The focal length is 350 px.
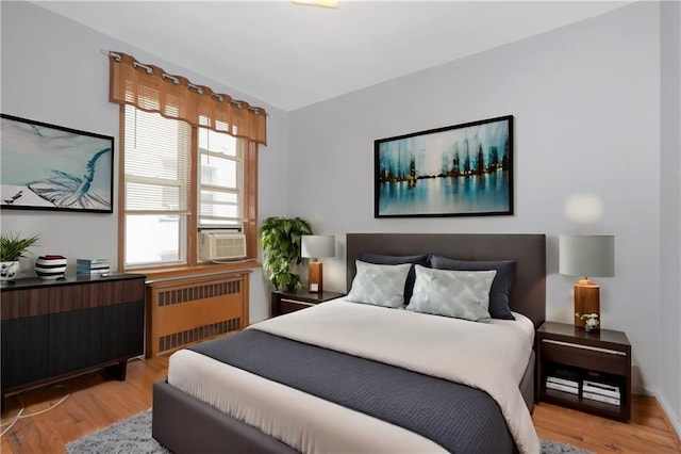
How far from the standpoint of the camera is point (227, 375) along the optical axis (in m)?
1.66

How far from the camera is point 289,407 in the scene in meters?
1.39

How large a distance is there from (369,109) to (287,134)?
4.31ft

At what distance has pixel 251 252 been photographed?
4.28 m

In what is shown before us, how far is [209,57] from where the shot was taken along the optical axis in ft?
10.8

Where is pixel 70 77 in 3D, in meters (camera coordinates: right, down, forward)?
(-2.15, -1.19, 2.77)

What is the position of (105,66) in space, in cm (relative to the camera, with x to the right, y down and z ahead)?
(-200, -137, 296)

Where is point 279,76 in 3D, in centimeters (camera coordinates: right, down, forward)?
(-65, -160, 369)

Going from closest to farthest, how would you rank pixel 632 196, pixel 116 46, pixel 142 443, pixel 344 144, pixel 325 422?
pixel 325 422 < pixel 142 443 < pixel 632 196 < pixel 116 46 < pixel 344 144

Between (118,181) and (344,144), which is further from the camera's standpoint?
(344,144)

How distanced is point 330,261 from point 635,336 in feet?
9.39

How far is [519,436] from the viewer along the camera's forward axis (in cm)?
145

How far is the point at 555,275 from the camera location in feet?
9.20

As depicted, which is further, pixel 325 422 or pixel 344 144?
pixel 344 144

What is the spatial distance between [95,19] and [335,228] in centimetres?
290

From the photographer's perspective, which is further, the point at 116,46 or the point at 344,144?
the point at 344,144

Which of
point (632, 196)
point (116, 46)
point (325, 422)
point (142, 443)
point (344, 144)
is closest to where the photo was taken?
point (325, 422)

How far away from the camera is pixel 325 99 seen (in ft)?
14.0

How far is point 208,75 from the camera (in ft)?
12.1

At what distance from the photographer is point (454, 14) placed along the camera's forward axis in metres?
2.64

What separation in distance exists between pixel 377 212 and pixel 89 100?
9.16 ft

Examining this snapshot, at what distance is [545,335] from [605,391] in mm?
469

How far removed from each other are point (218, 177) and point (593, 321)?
12.3 ft
